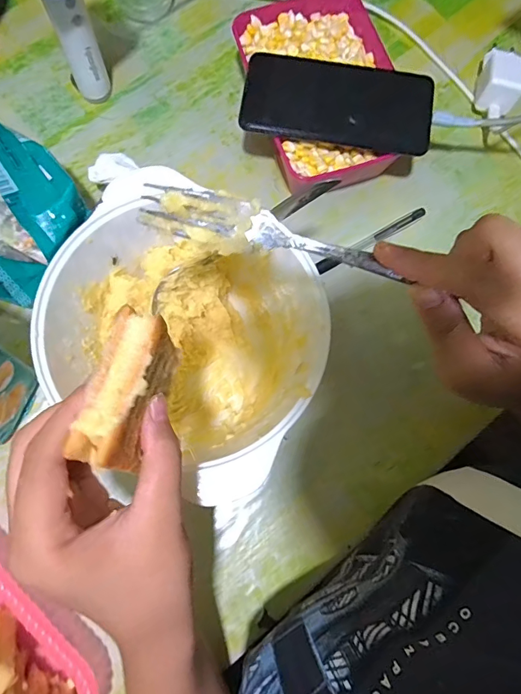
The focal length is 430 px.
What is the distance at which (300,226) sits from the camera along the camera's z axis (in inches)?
15.65

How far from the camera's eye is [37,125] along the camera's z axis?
40.7cm

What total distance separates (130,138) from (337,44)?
205mm

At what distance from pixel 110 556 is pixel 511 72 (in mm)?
498

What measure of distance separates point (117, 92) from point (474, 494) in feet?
1.508

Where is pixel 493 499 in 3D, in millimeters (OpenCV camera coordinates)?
(129, 85, 251)

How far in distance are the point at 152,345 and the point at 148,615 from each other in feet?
0.388

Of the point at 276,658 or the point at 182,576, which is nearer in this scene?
the point at 182,576

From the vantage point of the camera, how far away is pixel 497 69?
0.412m

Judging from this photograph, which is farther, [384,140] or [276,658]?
[384,140]

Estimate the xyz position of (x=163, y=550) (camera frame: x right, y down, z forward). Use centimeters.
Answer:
(-4.1, 8.5, 17.6)

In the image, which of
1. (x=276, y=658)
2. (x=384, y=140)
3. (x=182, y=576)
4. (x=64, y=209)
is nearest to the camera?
(x=182, y=576)

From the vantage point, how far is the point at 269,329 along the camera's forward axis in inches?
14.23

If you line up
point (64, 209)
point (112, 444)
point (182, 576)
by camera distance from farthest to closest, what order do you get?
point (64, 209)
point (182, 576)
point (112, 444)

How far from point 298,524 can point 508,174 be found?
0.376 m

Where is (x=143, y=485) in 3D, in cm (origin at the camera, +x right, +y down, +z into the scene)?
(-5.0, 5.9, 18.0)

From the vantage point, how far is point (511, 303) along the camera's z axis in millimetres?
190

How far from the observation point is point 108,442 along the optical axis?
0.155 meters

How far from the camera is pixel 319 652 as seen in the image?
0.232 m

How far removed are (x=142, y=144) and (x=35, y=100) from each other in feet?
0.388

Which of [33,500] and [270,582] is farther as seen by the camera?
[270,582]

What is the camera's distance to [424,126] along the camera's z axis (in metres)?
0.365

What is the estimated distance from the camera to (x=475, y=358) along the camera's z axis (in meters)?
0.209
